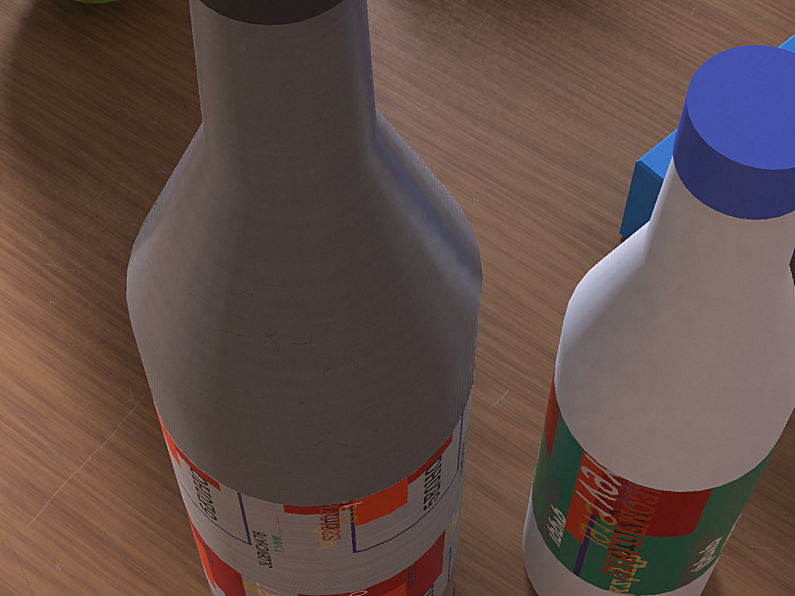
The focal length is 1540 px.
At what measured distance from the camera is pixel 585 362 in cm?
36.5

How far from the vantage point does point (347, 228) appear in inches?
11.14

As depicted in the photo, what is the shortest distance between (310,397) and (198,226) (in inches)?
1.62

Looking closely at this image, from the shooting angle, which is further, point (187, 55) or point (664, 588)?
point (187, 55)

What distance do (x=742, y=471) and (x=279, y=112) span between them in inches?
6.98

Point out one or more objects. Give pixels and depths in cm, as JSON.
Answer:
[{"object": "bottle", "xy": [676, 354], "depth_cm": 34.2}]

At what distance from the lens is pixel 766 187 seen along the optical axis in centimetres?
29.2

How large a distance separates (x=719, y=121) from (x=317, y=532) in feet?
0.436

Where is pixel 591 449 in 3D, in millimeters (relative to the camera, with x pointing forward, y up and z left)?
(382, -38, -48)

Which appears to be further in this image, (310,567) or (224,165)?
(310,567)

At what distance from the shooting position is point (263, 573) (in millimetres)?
383

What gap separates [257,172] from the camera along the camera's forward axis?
270 millimetres

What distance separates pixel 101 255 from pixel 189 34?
105 millimetres

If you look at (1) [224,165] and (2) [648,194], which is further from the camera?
(2) [648,194]

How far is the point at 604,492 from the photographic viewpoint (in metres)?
0.394

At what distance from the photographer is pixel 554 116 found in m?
0.582

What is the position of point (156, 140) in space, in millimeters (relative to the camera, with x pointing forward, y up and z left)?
(576, 59, 90)

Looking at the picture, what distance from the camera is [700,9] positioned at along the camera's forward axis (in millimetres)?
609
